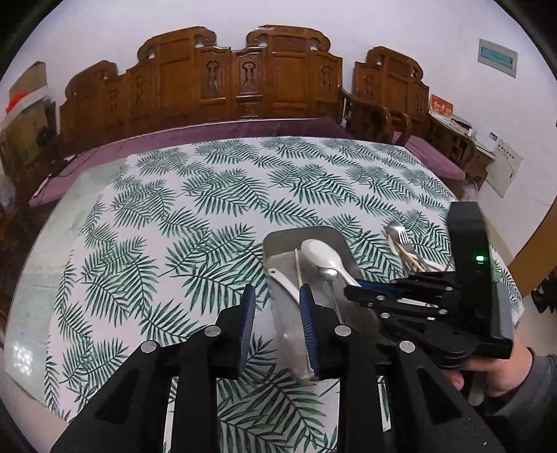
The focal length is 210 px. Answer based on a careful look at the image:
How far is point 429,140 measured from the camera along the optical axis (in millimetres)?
1252

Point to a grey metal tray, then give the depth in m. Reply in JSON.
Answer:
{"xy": [302, 233], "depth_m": 0.323}

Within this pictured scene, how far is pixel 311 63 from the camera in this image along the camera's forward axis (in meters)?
1.00

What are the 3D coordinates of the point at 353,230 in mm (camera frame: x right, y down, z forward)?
(145, -13, 395)

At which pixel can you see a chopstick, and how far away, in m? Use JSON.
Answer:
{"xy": [297, 268], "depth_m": 0.328}

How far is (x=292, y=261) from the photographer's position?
336 millimetres

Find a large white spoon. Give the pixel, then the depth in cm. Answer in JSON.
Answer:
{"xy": [323, 254], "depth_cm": 24.6}

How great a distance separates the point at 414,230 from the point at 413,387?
0.45m

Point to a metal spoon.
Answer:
(327, 274)

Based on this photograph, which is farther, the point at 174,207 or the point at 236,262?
the point at 174,207

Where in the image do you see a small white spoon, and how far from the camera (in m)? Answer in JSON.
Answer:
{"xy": [278, 275], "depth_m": 0.300}

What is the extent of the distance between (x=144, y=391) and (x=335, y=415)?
0.795 ft

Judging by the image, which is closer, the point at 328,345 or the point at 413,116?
the point at 328,345

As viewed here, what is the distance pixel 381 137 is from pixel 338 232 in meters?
0.76

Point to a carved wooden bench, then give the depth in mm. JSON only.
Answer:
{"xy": [244, 76], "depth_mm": 1006}

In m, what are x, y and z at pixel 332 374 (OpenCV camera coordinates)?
(0.022, 0.056, 0.072)

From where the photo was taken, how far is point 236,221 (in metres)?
0.40

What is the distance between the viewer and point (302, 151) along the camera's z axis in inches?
23.85

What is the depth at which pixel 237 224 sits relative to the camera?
0.39 metres

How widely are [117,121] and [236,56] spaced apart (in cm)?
87.5

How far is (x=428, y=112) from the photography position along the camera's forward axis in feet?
3.92

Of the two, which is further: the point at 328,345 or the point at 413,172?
the point at 413,172

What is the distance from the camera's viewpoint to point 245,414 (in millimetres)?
185
